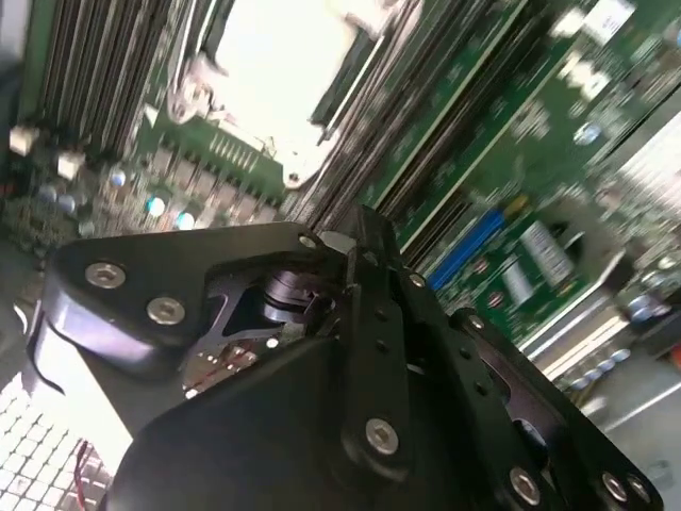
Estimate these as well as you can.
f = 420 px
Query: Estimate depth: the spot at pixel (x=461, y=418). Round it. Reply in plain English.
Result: The spot at pixel (x=461, y=418) appears at a camera distance of 8 centimetres.
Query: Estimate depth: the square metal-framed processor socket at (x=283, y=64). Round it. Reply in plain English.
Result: The square metal-framed processor socket at (x=283, y=64) appears at a camera distance of 16 centimetres.
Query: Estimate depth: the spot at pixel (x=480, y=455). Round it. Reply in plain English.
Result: The spot at pixel (x=480, y=455) appears at a camera distance of 7 centimetres.
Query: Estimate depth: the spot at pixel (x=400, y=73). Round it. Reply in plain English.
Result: The spot at pixel (x=400, y=73) appears at a camera distance of 16 centimetres.
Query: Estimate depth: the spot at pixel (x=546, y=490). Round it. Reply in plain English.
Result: The spot at pixel (x=546, y=490) appears at a camera distance of 7 centimetres.
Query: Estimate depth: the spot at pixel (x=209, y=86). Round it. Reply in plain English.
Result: The spot at pixel (x=209, y=86) appears at a camera distance of 17 centimetres.
